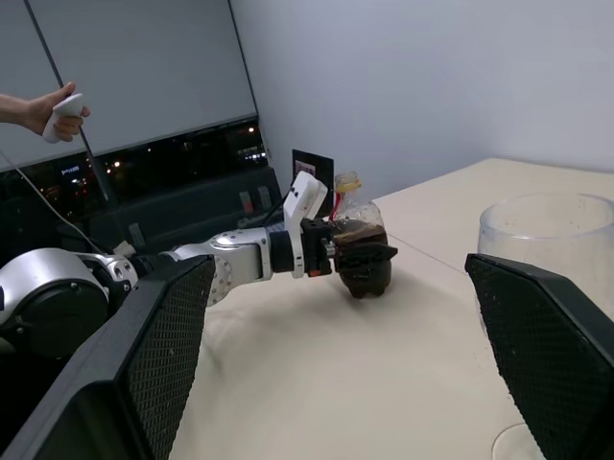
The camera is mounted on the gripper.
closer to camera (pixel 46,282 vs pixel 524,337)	pixel 524,337
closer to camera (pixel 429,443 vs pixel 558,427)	pixel 558,427
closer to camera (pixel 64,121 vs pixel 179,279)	pixel 179,279
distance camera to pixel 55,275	10.9 inches
